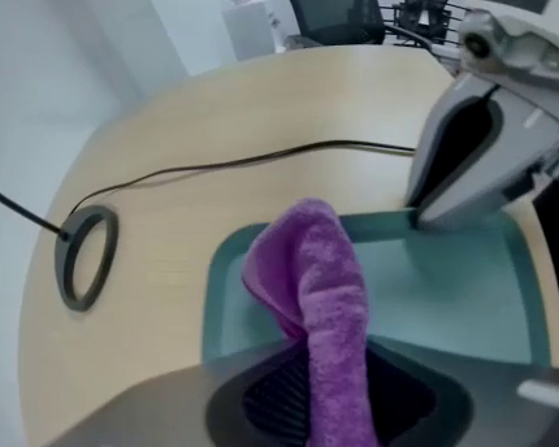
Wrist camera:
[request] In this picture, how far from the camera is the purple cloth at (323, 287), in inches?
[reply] 3.7 in
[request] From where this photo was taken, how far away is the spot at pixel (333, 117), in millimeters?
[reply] 206 mm
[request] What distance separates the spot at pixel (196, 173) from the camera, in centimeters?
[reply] 22.2 cm
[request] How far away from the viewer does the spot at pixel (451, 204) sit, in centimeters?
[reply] 8.5 cm
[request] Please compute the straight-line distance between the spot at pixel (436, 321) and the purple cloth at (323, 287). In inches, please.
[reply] 3.3 in
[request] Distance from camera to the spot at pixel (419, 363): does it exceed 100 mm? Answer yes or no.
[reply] no
